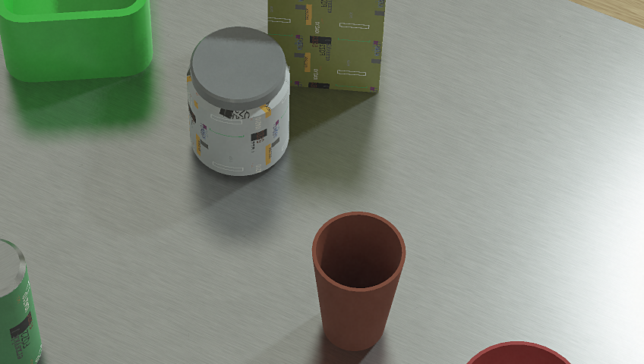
Give the depth of the jar @ column 238, row 101 relative to the camera. Report lengths in meters.
=> 1.60
Let me check the distance from the spot at column 201, row 189 to the spot at column 574, row 166. Report lengths in meters.
=> 0.32
What distance separates the jar @ column 238, row 101 from the cup @ column 357, row 264? Report lengths in meters.
=> 0.16
Are the camera and the spot at column 579, row 207 separated by more than 3.2 meters?
=> No.
Please determine how far apart the spot at column 534, row 318 and the spot at column 579, row 207 are. Report lengths in meters.
=> 0.12
distance from the spot at column 194, row 202 to the spot at column 1, row 314? Report lengths in meters.
=> 0.24
